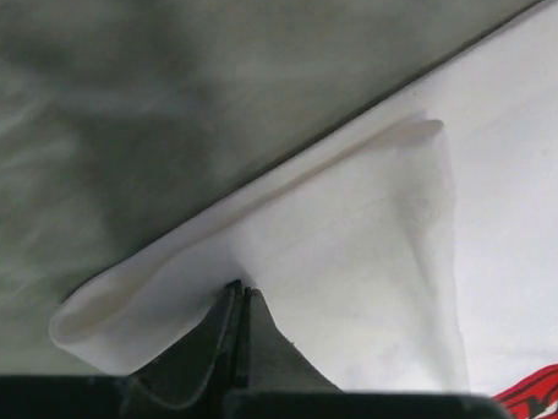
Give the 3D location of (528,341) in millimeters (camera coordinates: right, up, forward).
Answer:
(125, -66, 239)

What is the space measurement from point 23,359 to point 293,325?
0.087 metres

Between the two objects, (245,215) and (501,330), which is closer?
(245,215)

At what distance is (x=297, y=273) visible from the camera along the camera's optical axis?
15.2 cm

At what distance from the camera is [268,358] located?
8.8 cm

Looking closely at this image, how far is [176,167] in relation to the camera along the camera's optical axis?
0.117 metres

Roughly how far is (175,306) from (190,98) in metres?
0.065

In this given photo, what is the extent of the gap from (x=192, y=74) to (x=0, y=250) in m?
0.064

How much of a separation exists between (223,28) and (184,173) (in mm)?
36

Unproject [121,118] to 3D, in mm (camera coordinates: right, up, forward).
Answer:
(-35, 20, 106)

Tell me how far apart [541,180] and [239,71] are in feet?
0.376

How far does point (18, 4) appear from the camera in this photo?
0.286ft

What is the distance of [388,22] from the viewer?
112 mm

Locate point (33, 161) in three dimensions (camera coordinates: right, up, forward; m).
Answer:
(-0.054, 0.011, 0.105)

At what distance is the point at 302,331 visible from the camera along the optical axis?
0.171 meters

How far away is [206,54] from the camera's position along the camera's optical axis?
4.06 inches

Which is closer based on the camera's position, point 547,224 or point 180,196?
point 180,196

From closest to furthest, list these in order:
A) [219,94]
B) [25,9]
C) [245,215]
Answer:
1. [25,9]
2. [219,94]
3. [245,215]

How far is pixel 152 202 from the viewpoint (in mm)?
121

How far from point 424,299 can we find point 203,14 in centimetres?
13.2

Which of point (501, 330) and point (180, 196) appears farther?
point (501, 330)

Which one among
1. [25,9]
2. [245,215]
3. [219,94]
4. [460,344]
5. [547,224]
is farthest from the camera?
[460,344]

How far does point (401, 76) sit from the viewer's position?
0.401ft
